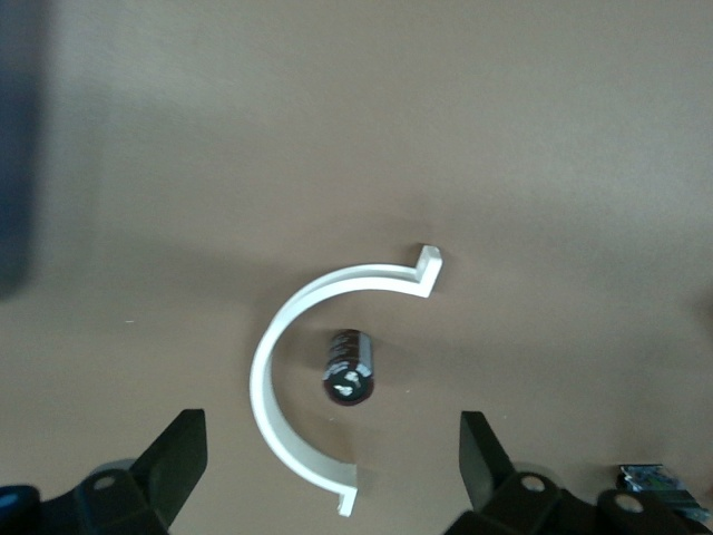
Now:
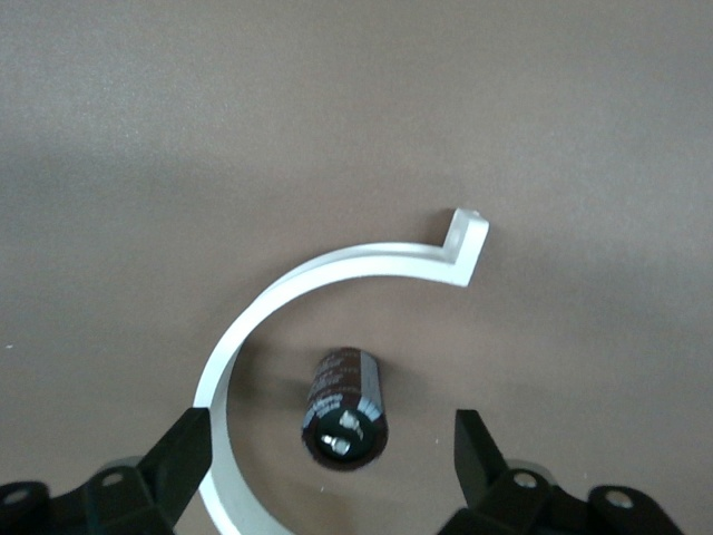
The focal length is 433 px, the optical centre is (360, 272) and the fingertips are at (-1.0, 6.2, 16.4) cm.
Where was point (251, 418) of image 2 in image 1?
[286, 372]
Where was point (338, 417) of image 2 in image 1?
[344, 374]
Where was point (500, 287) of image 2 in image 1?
[453, 294]
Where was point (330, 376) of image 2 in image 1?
[340, 349]
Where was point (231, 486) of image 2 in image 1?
[274, 415]
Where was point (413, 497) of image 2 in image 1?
[391, 426]
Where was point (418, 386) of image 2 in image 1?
[397, 355]
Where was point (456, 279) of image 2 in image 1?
[420, 293]
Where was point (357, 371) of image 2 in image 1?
[356, 347]
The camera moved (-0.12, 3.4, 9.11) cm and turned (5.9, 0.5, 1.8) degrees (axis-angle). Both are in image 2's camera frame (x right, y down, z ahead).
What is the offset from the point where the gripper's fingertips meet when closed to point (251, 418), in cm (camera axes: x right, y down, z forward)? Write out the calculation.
Same point in image 1: (286, 372)
Lens distortion: small
Corrected for the turn = (286, 372) rotated by (-5.9, -0.5, -1.8) degrees = (284, 423)
Disparity in x = 284 - 251 = 33 px
Pixels from centre = 284 - 360 = -76 px
Depth = (focal length · move right - pixels from centre · move ahead) / disparity = (433 · (-0.12) - (-76) · 9.11) / 33 = (-51.96 - (-692.36)) / 33 = 640.4 / 33 = 19.4 cm
Right of the camera = (x - centre x) · depth / focal length = (251 - 360) · 19.4 / 433 = -4.9 cm
Down from the camera = (y - centre y) · depth / focal length = (418 - 272) · 19.4 / 433 = 6.5 cm
From the fingertips = (right, down, depth) - fingertips = (-4.9, 6.5, 19.4) - (-1.0, 6.2, 16.4) = (-3.9, 0.3, 3.0) cm
Between the fingers? no
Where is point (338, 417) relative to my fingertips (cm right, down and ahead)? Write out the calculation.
Same point in image 1: (344, 374)
Lens distortion: small
Corrected for the turn = (344, 374) rotated by (-5.9, -0.5, -1.8) degrees = (344, 423)
Disparity in x = 344 - 338 = 6 px, too small to triangulate
Depth by eye ≈ 14.0 cm
Right of the camera = (x - centre x) · depth / focal length = (338 - 360) · 14.0 / 433 = -0.7 cm
Down from the camera = (y - centre y) · depth / focal length = (417 - 272) · 14.0 / 433 = 4.7 cm
From the fingertips = (right, down, depth) - fingertips = (-0.7, 4.7, 14.0) - (-1.0, 6.2, 16.4) = (0.3, -1.5, -2.4) cm
Between the fingers? maybe
